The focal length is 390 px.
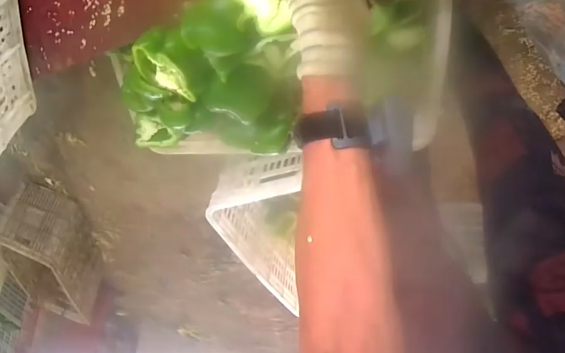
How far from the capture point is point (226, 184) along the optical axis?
2.622 feet

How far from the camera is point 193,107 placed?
0.52 m

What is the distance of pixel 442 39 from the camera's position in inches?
16.77

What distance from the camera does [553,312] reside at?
28.4 cm

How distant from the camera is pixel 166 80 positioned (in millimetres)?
454
